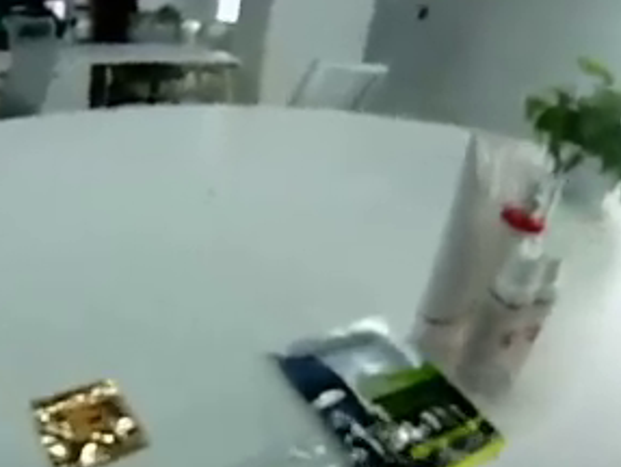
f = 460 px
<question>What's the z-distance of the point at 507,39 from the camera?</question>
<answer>2.69 m</answer>
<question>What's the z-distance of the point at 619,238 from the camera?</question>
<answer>0.82 m</answer>
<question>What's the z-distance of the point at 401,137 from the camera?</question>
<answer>1.12 m</answer>
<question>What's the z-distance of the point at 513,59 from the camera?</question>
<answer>2.67 m</answer>
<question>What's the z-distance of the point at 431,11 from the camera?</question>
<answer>3.17 m</answer>
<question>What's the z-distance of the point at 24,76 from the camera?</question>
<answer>1.69 m</answer>
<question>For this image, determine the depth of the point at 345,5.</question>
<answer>2.86 m</answer>
